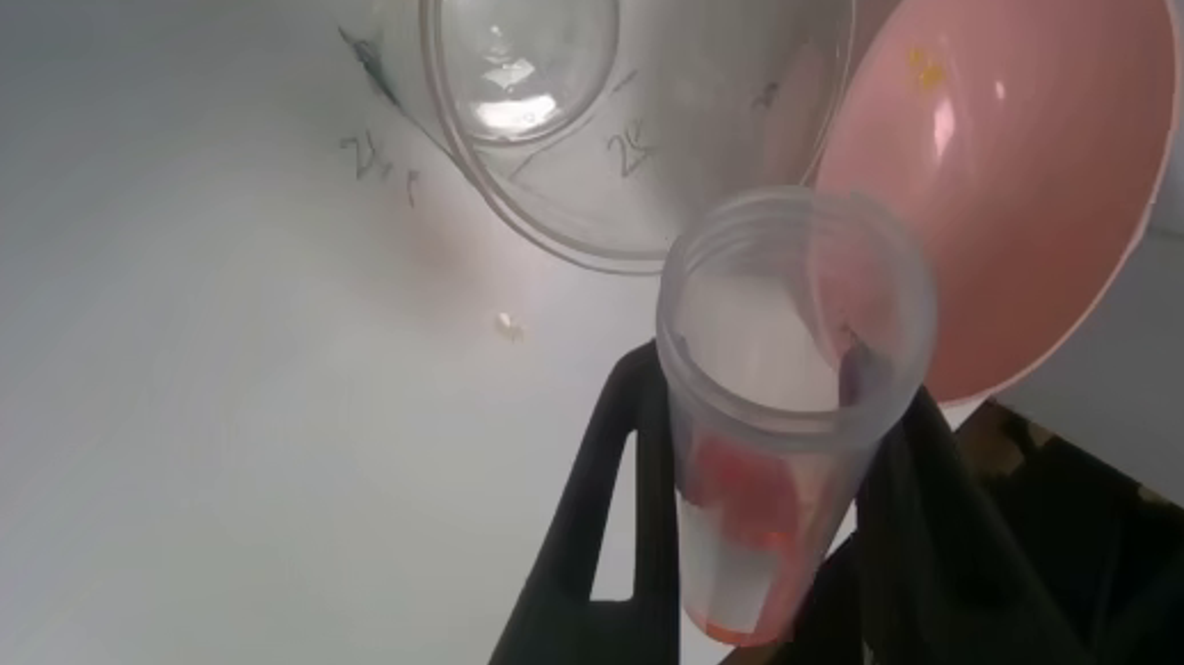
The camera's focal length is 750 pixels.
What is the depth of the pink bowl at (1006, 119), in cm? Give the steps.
Real size ≈ 10.1 cm
Opposite edges: (862, 193), (1153, 193)
Size in pixels = 1153 - 862 = 291 px
Depth = focal length * real size / size in pixels = 750 * 10.1 / 291 = 26.0 cm
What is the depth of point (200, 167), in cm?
18.8
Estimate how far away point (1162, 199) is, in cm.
39.0
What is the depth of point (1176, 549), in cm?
78.4
